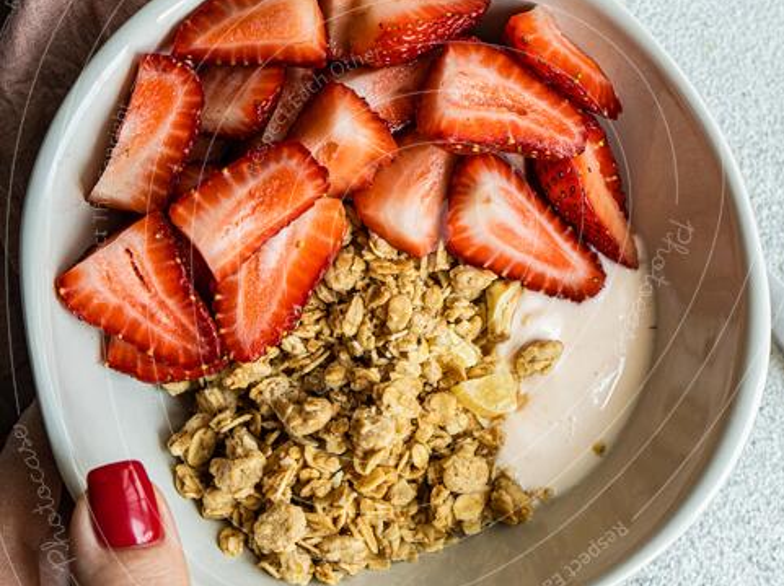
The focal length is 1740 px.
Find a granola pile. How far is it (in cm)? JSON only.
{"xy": [365, 420], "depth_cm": 33.8}
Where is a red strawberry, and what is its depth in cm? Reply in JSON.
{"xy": [393, 13], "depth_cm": 34.7}
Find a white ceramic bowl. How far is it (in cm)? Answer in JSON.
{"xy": [564, 526], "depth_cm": 36.1}
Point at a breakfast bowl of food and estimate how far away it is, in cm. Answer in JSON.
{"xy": [393, 284], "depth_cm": 34.7}
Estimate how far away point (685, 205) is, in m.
0.36
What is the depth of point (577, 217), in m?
0.36
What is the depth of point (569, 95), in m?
0.35
